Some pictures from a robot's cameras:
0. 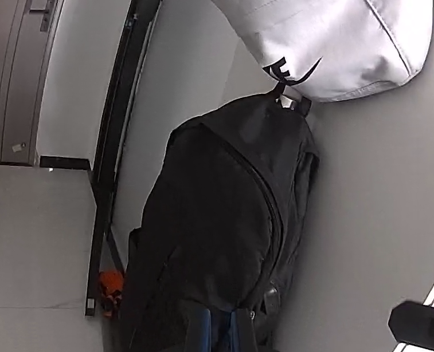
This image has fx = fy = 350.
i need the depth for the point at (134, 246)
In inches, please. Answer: 23.5 inches.
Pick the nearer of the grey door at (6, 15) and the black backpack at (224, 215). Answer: The black backpack.
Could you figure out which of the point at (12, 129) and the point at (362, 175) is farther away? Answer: The point at (12, 129).
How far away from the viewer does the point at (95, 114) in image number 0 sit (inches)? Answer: 86.9 inches.
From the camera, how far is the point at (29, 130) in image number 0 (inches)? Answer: 81.7 inches.
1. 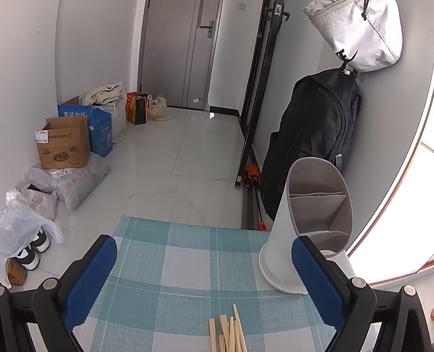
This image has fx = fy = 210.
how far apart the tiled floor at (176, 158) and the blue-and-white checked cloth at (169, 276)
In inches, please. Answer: 46.3 inches.
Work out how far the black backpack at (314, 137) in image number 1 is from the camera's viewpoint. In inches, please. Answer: 18.0 inches.
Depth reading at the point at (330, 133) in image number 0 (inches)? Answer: 16.7 inches.
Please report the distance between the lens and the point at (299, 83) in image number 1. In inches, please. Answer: 21.5 inches.
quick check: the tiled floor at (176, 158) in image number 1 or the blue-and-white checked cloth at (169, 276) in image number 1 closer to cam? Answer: The blue-and-white checked cloth.
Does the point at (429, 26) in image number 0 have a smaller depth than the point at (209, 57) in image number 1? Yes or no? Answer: Yes.
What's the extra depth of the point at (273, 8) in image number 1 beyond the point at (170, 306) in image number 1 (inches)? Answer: 18.8 inches.
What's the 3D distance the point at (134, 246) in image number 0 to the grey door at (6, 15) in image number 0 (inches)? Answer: 78.8 inches.
